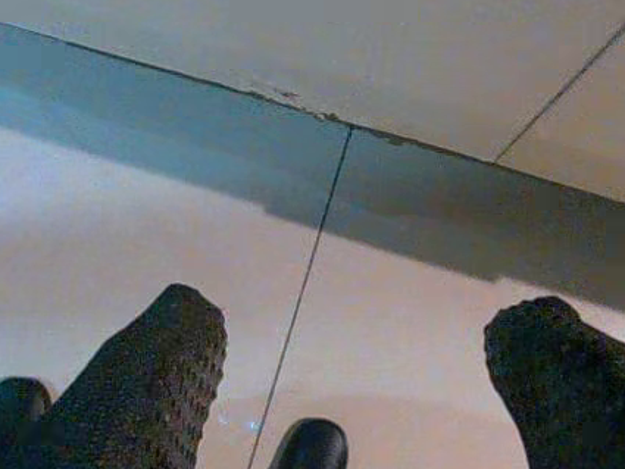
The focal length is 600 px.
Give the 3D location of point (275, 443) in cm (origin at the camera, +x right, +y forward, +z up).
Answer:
(-4.0, 63.2, -22.7)

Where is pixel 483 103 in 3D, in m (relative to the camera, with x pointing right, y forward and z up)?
(0.146, 0.512, 0.111)

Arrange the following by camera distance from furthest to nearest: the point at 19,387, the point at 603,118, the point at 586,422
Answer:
the point at 19,387, the point at 603,118, the point at 586,422

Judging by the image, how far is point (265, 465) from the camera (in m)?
0.627

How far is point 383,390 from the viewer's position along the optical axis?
644mm

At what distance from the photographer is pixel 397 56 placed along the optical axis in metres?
0.484

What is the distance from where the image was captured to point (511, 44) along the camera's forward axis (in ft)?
1.384

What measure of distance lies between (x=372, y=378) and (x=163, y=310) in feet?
1.909

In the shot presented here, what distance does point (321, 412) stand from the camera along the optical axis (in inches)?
25.17

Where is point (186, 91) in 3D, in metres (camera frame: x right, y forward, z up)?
(-0.148, 0.710, 0.166)

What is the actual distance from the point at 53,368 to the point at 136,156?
25.4 centimetres

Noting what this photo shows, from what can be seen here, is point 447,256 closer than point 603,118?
No

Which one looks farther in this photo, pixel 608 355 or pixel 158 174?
pixel 158 174

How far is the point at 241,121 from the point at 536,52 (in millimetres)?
370

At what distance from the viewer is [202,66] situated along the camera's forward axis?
0.603 m

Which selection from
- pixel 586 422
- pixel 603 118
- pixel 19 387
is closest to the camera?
pixel 586 422

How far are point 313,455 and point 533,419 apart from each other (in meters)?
0.562

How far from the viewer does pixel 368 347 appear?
65.3 centimetres

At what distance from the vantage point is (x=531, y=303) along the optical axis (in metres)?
0.096

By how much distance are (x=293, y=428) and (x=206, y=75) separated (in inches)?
15.05

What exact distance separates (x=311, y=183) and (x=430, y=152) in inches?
5.68

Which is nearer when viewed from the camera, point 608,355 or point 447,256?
point 608,355

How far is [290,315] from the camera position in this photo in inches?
25.98
